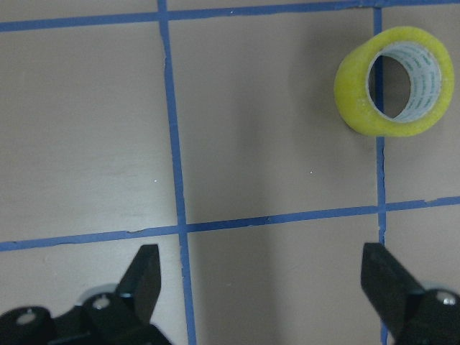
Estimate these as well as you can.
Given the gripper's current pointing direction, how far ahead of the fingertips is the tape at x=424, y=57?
0.22 m.
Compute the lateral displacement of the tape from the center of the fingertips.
0.18 m to the right.
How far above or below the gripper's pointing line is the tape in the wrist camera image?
0.12 m up.
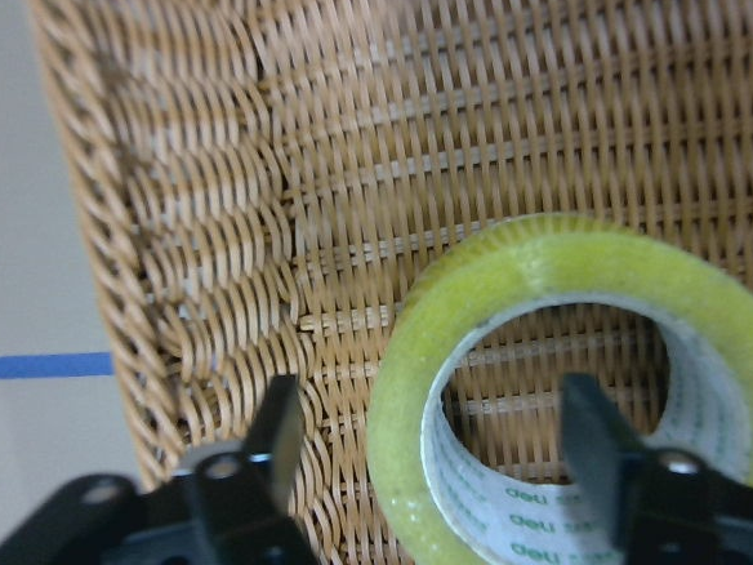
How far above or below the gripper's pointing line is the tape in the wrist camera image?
0.03 m down.
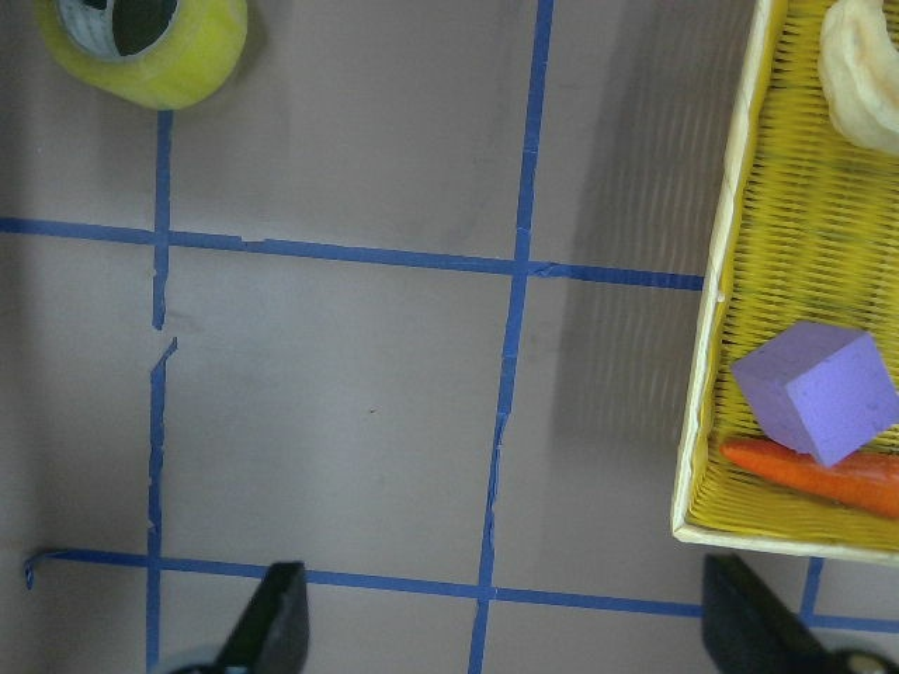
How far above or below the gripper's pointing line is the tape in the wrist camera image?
0.20 m up.
